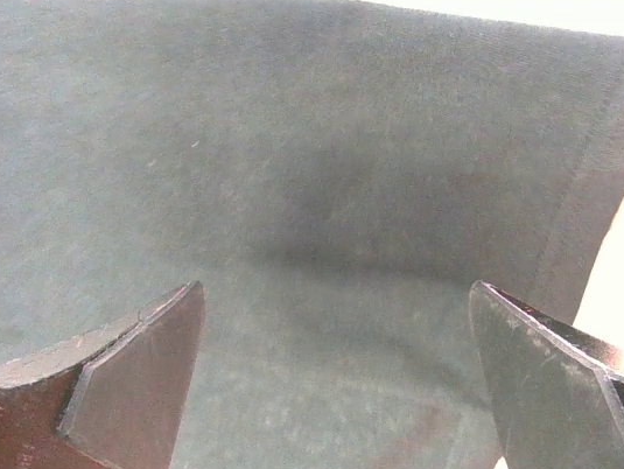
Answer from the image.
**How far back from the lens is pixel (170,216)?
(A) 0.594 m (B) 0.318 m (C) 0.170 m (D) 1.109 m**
(C)

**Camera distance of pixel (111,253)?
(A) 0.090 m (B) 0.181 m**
(B)

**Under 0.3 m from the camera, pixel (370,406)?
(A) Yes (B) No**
(A)

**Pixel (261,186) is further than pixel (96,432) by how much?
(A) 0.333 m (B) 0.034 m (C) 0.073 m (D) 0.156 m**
(C)

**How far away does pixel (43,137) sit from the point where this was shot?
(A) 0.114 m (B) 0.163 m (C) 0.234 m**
(B)

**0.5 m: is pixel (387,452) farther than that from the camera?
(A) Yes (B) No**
(B)

